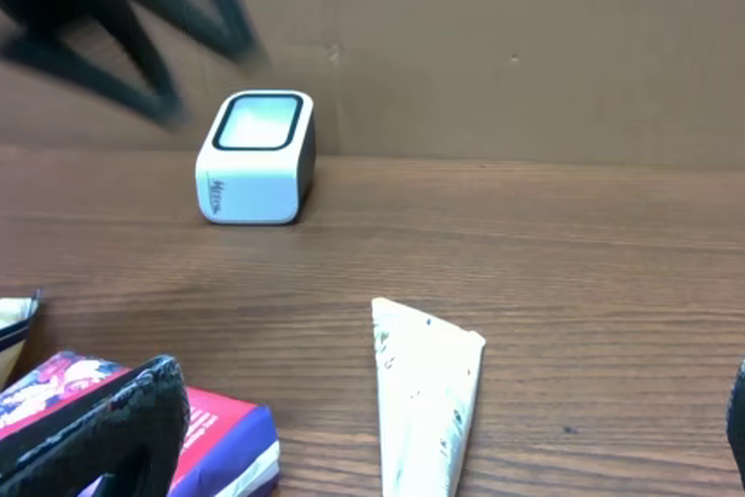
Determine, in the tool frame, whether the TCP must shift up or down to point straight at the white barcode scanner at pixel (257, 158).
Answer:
Down.
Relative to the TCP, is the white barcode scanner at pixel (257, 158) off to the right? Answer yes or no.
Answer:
No.
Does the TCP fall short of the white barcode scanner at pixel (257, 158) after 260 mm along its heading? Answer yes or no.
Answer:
Yes.
